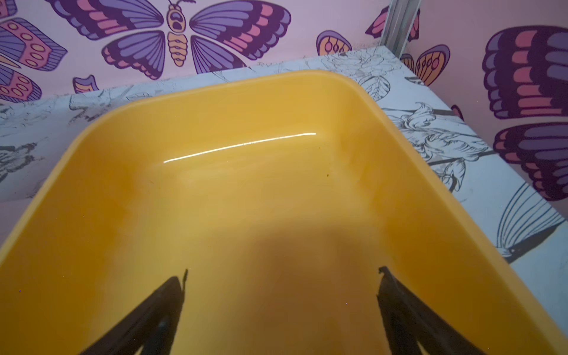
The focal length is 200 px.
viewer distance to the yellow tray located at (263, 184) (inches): 8.1
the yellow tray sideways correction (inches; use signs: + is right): -0.7
